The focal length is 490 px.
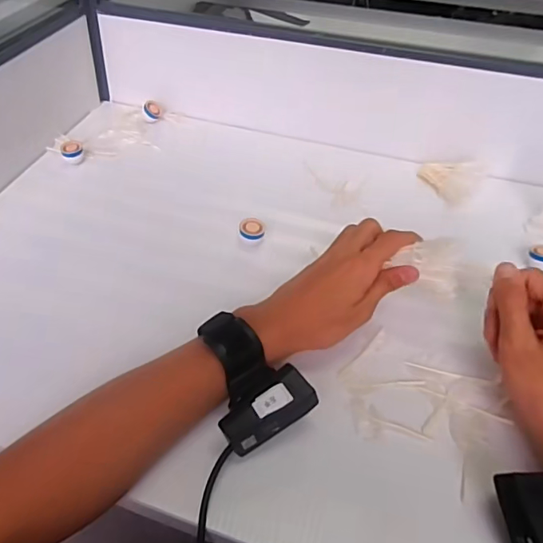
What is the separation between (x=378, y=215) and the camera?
57.5cm

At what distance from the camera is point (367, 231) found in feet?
1.446

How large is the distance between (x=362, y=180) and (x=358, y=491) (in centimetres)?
36.7

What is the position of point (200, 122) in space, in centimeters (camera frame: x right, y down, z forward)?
(-10.7, -22.0, 70.0)

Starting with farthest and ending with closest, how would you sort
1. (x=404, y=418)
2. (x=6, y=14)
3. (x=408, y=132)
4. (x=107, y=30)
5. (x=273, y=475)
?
(x=408, y=132), (x=107, y=30), (x=6, y=14), (x=404, y=418), (x=273, y=475)

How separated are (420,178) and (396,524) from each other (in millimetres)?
409

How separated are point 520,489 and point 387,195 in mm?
354

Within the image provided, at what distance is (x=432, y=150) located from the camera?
2.450 feet

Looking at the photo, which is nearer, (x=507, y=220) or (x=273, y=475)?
(x=273, y=475)

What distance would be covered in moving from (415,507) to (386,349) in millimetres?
127

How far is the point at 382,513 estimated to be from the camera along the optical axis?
0.354 m

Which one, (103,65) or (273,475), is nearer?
(273,475)

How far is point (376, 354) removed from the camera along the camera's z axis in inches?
17.14

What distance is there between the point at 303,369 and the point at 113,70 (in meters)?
0.517

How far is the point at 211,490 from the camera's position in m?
0.341

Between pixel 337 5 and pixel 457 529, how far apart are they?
1006 mm

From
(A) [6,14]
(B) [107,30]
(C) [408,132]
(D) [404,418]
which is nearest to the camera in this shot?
(D) [404,418]

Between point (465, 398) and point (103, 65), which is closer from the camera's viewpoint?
point (465, 398)

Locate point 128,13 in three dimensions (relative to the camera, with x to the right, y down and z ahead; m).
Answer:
(-0.195, -0.351, 0.632)

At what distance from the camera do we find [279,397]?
35.4cm

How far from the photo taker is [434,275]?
453mm

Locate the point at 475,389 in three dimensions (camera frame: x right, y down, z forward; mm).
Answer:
(163, 94, 421)

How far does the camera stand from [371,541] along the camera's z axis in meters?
0.345
